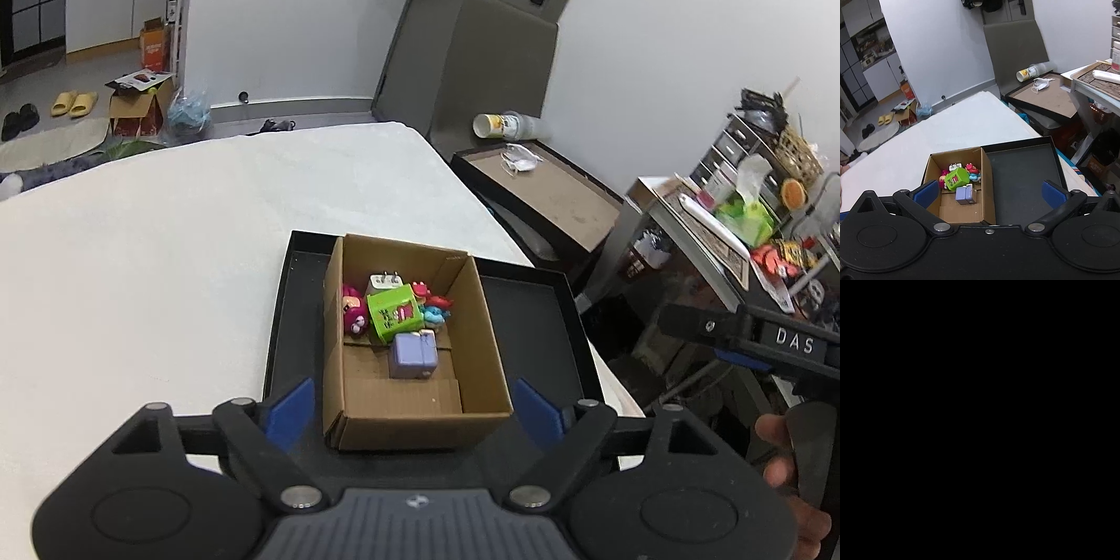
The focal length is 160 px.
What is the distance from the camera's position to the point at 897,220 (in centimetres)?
5.6

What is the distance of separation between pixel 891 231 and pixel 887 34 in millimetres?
3135

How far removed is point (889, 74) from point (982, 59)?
1.606 metres

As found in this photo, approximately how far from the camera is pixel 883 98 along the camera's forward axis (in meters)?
2.304

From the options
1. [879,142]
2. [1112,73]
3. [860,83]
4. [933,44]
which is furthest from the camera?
[860,83]

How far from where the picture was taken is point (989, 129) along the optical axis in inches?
22.49

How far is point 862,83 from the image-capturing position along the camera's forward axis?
2.330 meters

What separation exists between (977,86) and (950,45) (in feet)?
1.762

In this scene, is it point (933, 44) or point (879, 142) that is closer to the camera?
point (933, 44)

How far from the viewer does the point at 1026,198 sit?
1.188 feet

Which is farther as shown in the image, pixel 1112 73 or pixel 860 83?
pixel 860 83

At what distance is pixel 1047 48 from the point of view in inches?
31.43

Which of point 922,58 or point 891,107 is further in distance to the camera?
point 891,107

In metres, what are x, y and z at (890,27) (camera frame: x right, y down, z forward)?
(-0.797, -0.970, 0.972)

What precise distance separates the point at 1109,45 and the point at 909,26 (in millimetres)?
1454

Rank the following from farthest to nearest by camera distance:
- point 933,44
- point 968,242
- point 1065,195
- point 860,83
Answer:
point 860,83 → point 933,44 → point 1065,195 → point 968,242

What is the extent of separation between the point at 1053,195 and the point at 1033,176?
0.315 metres

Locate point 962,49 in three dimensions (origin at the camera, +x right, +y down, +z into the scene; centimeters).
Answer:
(-17.9, -88.4, 138.5)

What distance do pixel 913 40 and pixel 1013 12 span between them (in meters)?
0.879

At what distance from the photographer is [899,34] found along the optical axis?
3.452ft

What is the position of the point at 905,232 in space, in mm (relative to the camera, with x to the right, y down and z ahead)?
(-29, 35, 49)

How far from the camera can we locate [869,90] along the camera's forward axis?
8.083ft

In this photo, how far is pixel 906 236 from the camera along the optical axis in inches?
1.88
